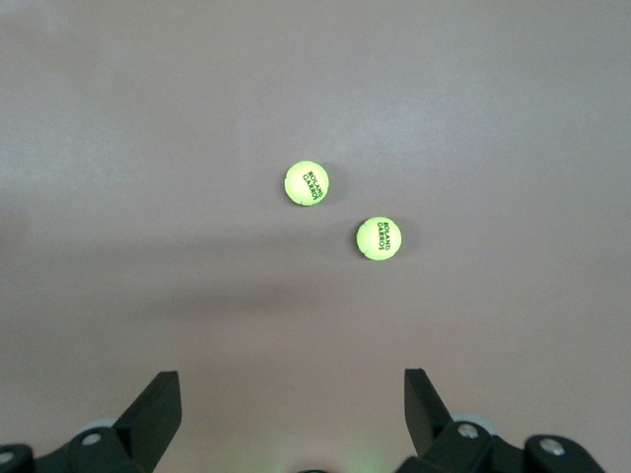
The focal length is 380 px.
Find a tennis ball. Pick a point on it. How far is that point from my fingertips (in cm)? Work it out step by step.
Where the fingertips would meet: at (292, 376), depth ~ 16.4 cm
Tennis ball: at (308, 177), depth ~ 57.0 cm
Ahead = object depth - fingertip depth = 57.0 - 16.4 = 40.6 cm
Right of the fingertips ~ -0.4 cm
Down from the fingertips ~ -14.9 cm
Total distance = sqrt(ahead**2 + right**2 + down**2) = sqrt(40.6**2 + (-0.4)**2 + (-14.9)**2) = 43.2 cm
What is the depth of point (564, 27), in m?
0.580
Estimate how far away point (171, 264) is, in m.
0.657
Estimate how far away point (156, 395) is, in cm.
13.2
